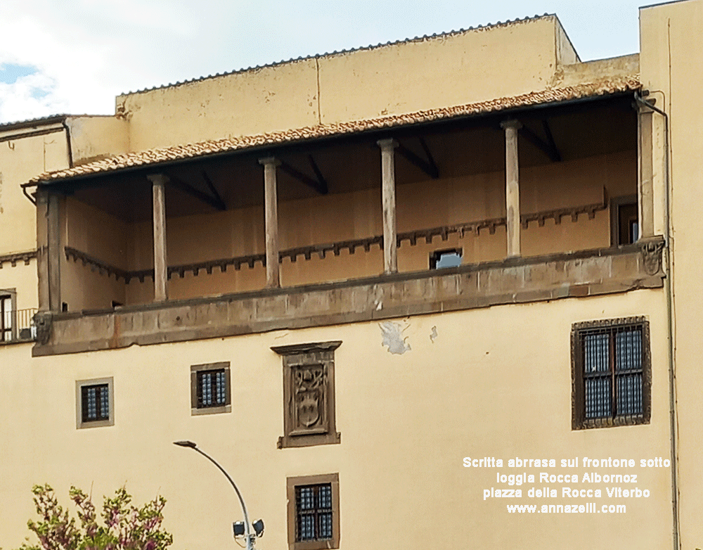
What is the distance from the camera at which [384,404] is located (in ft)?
137

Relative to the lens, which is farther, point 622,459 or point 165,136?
point 165,136

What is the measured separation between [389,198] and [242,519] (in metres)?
7.65

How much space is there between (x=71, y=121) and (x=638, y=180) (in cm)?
1475

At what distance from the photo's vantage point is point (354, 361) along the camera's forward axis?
1666 inches

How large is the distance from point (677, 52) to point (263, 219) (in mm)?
11990

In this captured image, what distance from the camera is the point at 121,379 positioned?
44.7m

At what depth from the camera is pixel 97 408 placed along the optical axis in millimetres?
44844

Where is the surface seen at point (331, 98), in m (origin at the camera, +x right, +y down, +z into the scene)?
(-0.49, -4.34, 48.53)

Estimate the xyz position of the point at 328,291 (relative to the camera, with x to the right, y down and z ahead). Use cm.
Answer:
(-50, 36, 4312)

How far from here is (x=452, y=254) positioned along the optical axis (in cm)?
4609

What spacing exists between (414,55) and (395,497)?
39.5ft

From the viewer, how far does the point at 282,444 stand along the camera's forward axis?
139 feet

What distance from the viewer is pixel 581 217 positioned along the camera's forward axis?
1762 inches

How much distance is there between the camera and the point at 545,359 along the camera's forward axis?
40375 millimetres

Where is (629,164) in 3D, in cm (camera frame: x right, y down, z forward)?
(625, -247, 4441)

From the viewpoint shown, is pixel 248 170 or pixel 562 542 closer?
pixel 562 542

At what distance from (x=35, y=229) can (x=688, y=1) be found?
1656 centimetres

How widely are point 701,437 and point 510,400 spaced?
13.4ft

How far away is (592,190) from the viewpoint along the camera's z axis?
44781mm
